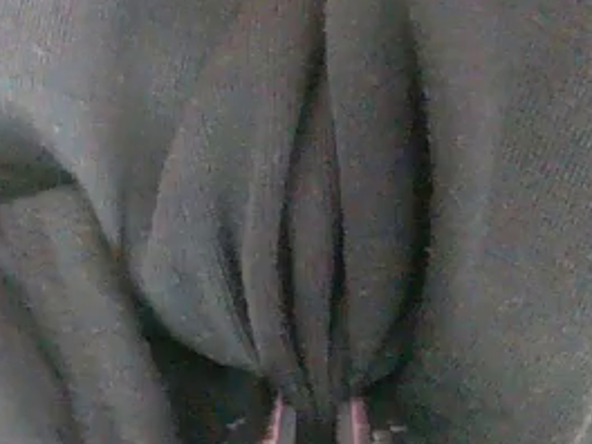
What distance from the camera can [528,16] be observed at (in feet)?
0.35

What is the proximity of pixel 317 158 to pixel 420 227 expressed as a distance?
17 millimetres

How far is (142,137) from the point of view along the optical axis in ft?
0.42

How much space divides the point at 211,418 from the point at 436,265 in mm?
43

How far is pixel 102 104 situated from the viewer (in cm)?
12.6

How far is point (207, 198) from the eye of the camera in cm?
12.2

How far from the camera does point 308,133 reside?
0.393ft

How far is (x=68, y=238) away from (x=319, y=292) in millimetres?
40

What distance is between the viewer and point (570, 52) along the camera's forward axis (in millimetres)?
106

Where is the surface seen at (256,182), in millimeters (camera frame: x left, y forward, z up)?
(5, 119, 5)

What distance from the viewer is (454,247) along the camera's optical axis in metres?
0.12

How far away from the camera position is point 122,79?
12.5 centimetres

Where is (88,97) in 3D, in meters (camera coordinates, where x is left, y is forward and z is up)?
(0.029, 0.126, 0.017)

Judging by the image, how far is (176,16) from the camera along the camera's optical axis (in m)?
0.12

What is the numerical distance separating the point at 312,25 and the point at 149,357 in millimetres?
55

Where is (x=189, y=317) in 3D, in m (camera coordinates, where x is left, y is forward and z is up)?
(0.016, 0.129, -0.014)

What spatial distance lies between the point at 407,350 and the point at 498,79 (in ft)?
0.13
